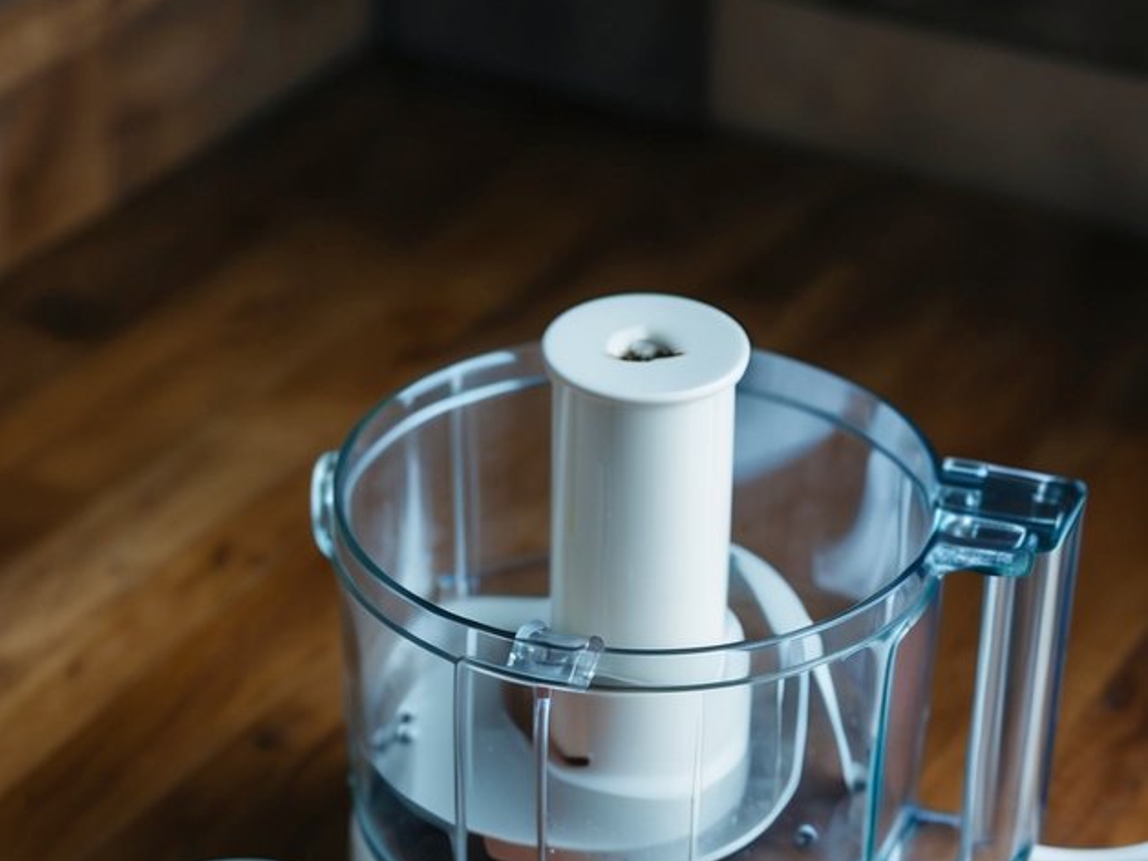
The range offset of the point at (46, 755) beyond the clear plastic work bowl at (686, 732) is 0.22 m.
The segment joining the clear plastic work bowl at (686, 732) and the point at (46, 755) has a length of 0.31 m.
Between the point at (620, 456) and the point at (52, 819), the lens is nearest to the point at (620, 456).
The range from the camera to the point at (85, 521) is 1.54 m.
